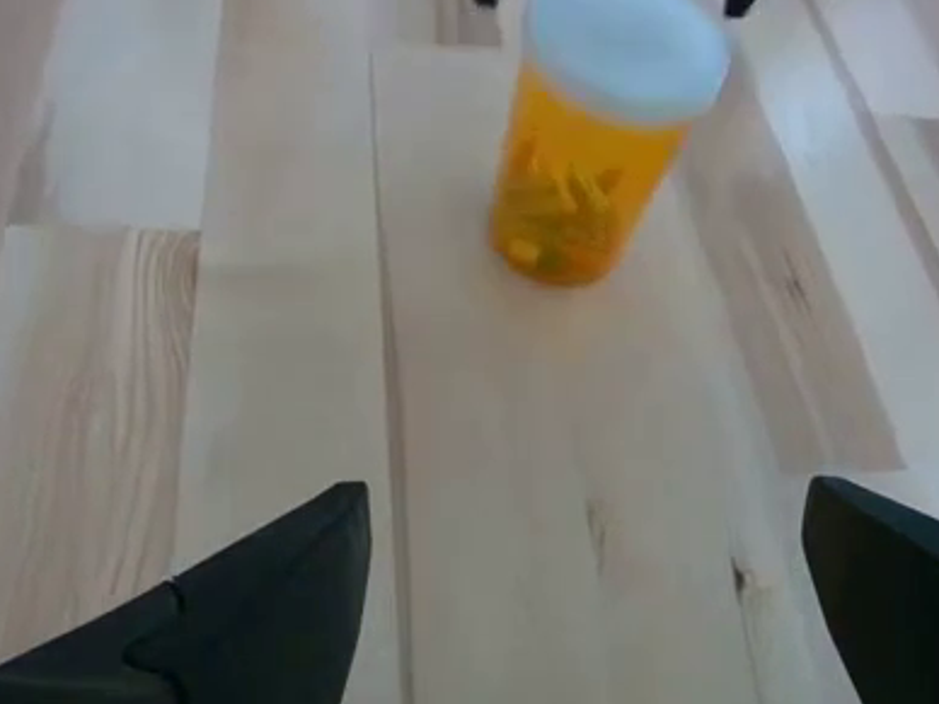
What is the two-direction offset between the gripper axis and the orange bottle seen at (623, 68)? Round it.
1 centimetre right / 6 centimetres up.
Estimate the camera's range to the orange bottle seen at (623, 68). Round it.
16 centimetres.
